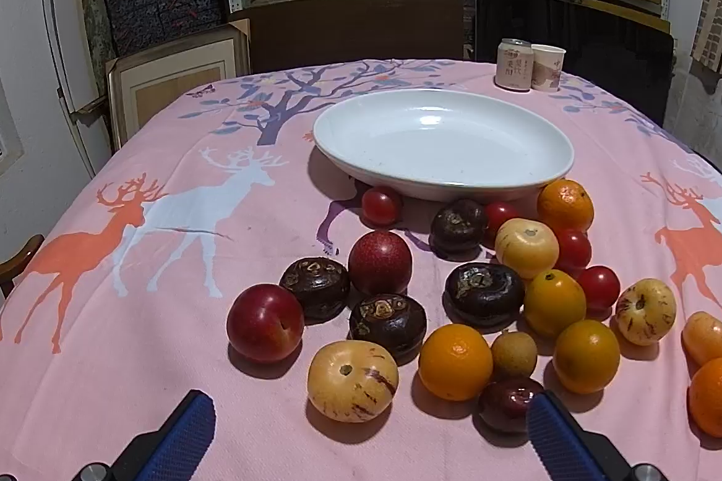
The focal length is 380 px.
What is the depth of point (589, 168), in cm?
35.6
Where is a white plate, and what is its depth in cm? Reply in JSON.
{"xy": [431, 144], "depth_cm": 37.0}
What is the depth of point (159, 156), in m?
0.397
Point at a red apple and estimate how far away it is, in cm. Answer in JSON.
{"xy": [266, 314], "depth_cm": 18.2}
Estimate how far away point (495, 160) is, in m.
0.344
